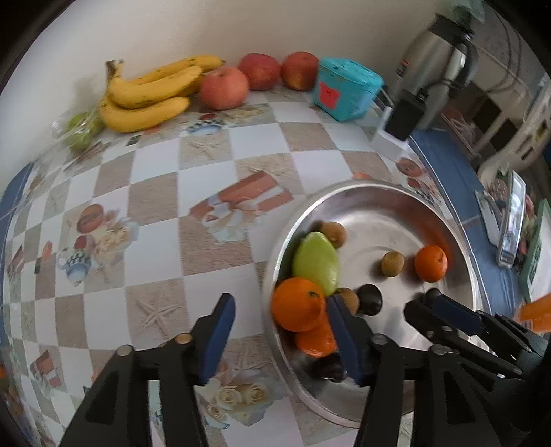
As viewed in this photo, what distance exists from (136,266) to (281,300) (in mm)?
150

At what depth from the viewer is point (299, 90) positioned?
308mm

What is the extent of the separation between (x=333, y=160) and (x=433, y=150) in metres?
0.242

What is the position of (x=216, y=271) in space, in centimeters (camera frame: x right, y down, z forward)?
(-5.6, 2.6, 18.2)

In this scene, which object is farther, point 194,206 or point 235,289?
point 194,206

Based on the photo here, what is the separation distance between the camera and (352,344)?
0.249 ft

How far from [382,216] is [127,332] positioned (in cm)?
29.0

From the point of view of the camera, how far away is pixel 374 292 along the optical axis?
0.166 metres

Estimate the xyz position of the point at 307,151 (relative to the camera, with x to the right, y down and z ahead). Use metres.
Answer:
(0.035, -0.112, 0.243)

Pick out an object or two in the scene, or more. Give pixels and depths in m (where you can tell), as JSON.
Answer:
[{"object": "turquoise lidded tub", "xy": [347, 87], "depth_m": 0.222}, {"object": "steel flask", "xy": [434, 54]}]

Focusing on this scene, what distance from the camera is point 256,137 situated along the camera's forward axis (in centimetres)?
24.5

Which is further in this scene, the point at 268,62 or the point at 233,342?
the point at 268,62

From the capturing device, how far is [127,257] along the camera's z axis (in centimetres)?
17.6

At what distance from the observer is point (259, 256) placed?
0.191m

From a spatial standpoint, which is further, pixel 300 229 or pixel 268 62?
pixel 268 62

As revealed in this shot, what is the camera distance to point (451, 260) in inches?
7.41

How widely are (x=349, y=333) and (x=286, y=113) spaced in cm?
30.1

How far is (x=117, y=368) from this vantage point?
4.9cm
